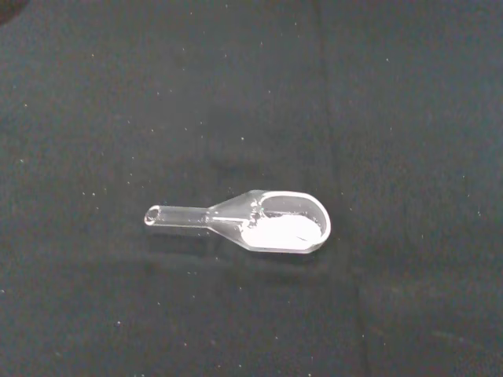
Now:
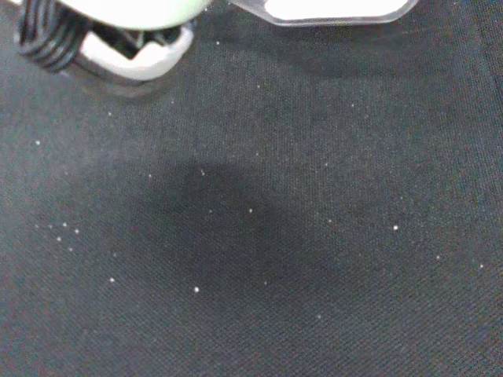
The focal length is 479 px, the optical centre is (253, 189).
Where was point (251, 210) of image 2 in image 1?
[241, 364]
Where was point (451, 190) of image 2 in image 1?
[335, 351]
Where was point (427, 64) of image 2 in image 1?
[325, 275]
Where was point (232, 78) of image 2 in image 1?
[225, 279]
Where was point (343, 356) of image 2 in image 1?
out of view
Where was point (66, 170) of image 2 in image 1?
[138, 339]
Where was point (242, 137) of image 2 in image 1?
[233, 318]
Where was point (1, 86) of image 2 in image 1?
[88, 281]
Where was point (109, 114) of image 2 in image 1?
[158, 302]
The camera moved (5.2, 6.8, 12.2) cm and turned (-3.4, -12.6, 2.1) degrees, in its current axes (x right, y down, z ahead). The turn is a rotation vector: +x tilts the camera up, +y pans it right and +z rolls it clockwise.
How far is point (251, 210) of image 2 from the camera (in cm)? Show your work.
Same point in image 1: (241, 364)
Lens distortion: small
With the camera's turn undone = (241, 364) rotated by (3.4, 12.6, -2.1) degrees = (353, 334)
Disparity in y = 334 − 210 = 124 px
Pixels from centre = 334 − 189 = 145 px
Depth = (focal length × move down − pixels from centre × move ahead) / disparity = (479 × 6.8 − 145 × 12.2) / 124 = (3257.2 − 1769) / 124 = 1488.2 / 124 = 12.0 cm
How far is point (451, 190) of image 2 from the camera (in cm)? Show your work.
Same point in image 1: (335, 351)
Lens distortion: small
With the camera's turn undone = (335, 351) rotated by (3.4, 12.6, -2.1) degrees = (453, 324)
Disparity in y = 324 − 190 = 134 px
Pixels from centre = 324 − 189 = 135 px
Depth = (focal length × move down − pixels from centre × move ahead) / disparity = (479 × 6.8 − 135 × 12.2) / 134 = (3257.2 − 1647) / 134 = 1610.2 / 134 = 12.0 cm
